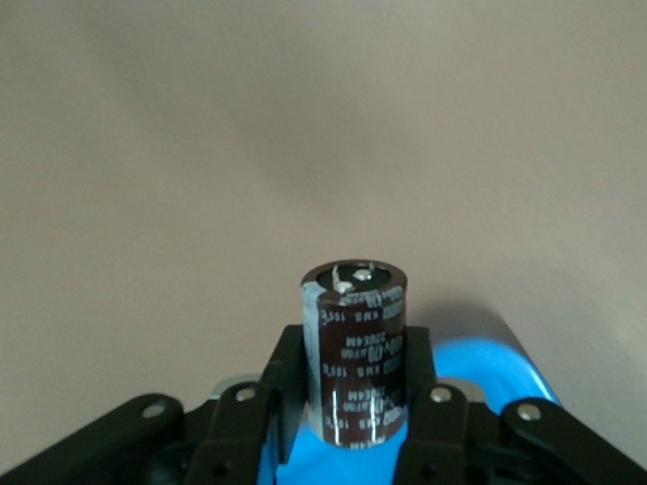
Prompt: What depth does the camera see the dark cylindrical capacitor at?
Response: 134 mm

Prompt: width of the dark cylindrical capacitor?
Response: 27 mm

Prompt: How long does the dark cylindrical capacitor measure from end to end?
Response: 53 mm

